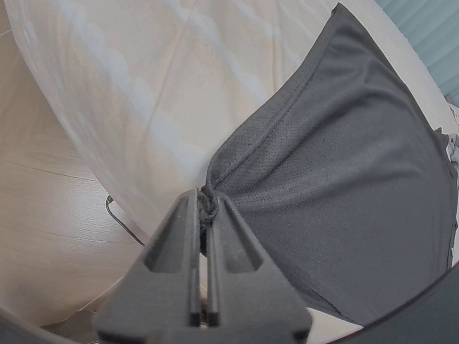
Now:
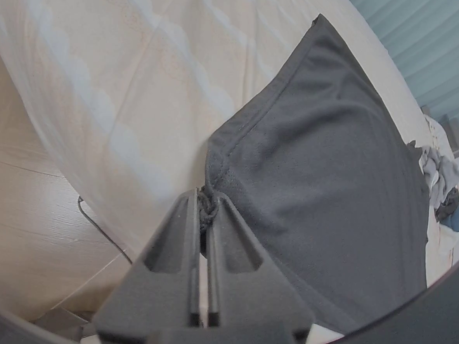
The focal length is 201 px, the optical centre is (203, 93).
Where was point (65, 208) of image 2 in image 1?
[94, 211]
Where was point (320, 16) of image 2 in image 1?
[339, 5]
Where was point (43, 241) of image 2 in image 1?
[71, 244]
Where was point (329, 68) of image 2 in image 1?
[353, 55]
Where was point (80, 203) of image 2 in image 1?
[109, 205]
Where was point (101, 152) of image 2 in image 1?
[142, 139]
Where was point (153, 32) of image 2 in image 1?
[183, 24]
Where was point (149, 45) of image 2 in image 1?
[181, 36]
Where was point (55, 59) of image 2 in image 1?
[90, 53]
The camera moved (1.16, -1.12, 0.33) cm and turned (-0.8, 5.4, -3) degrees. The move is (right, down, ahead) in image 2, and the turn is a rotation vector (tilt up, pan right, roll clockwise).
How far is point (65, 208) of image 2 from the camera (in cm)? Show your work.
Match in image 1: (94, 211)
Lens distortion: too large to triangulate
Depth ≈ 36.6 cm
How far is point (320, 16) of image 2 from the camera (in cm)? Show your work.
Match in image 1: (339, 5)
Lens distortion: too large to triangulate
Depth ≈ 34.0 cm
